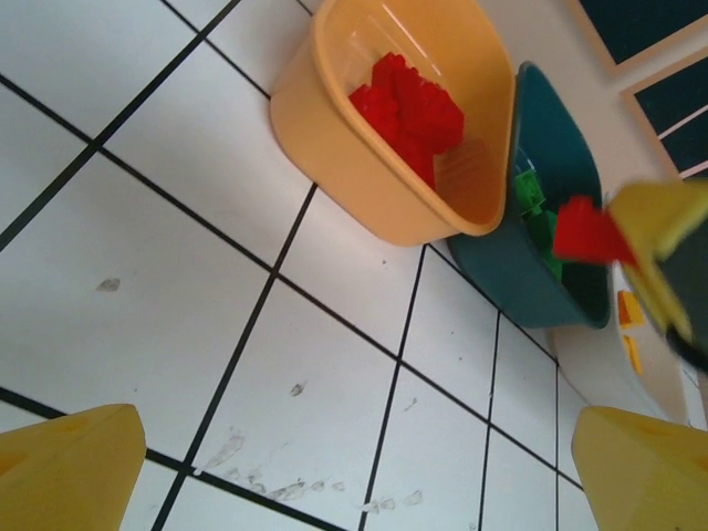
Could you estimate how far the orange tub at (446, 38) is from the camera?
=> 38.8 cm
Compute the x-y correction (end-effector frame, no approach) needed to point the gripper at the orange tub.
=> Right 8.1 cm / up 8.4 cm
